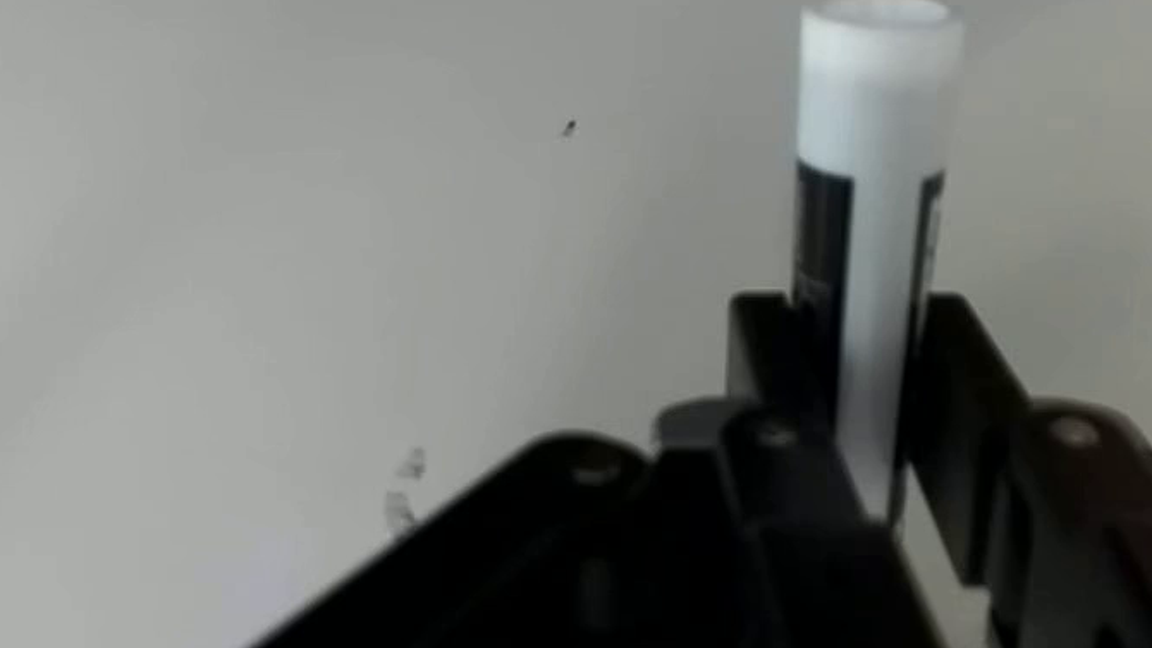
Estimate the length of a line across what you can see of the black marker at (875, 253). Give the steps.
Actual span ≈ 1.7 cm
Edges: (793, 249), (934, 257)
Apparent span = √((934 − 793)² + (257 − 249)²) = 141 px
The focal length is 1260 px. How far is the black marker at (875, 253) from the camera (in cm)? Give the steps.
Distance = focal length × actual span / apparent span = 1260 × 1.7 / 141 = 15.2 cm
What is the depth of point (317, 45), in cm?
33.3
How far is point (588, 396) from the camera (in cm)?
25.0
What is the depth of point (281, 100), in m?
0.313
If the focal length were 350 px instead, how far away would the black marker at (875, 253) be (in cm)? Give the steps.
Distance = focal length × actual span / apparent span = 350 × 1.7 / 141 = 4.2 cm
